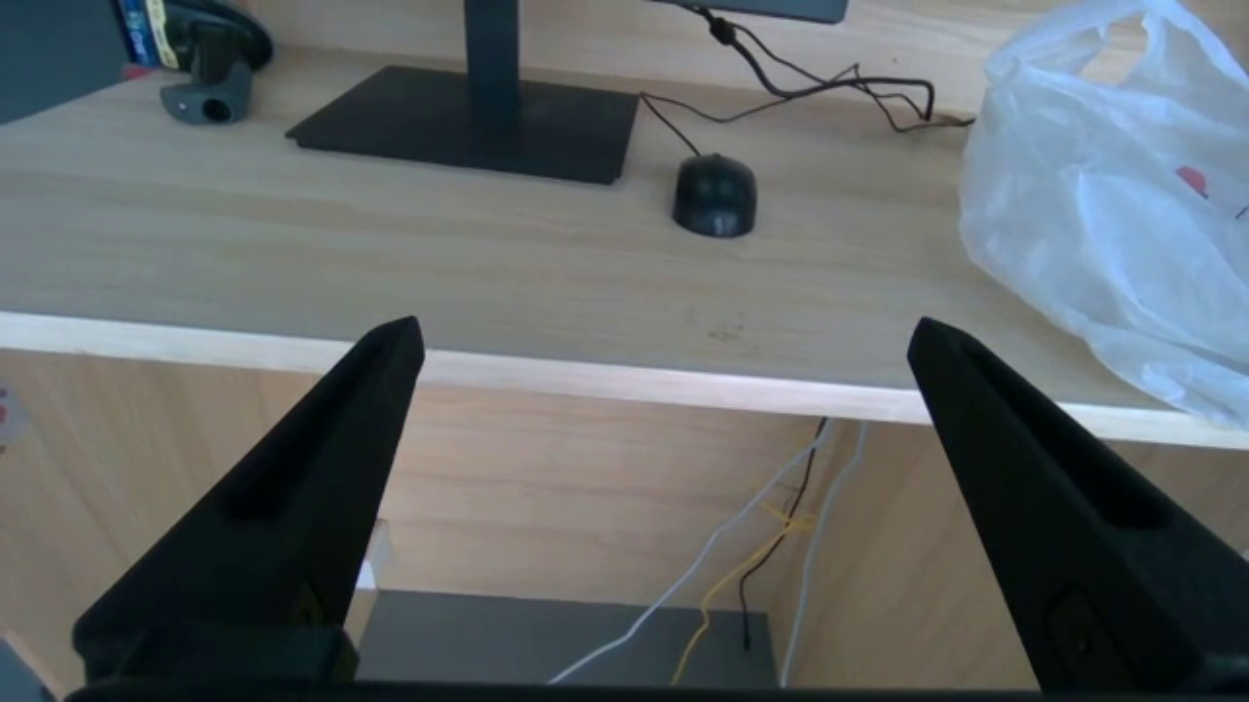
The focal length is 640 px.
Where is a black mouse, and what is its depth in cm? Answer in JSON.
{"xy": [717, 195], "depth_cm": 39.1}
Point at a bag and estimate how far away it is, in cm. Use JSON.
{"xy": [1103, 225], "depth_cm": 29.4}
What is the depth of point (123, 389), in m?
0.532
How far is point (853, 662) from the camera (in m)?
0.880
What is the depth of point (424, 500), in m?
1.049
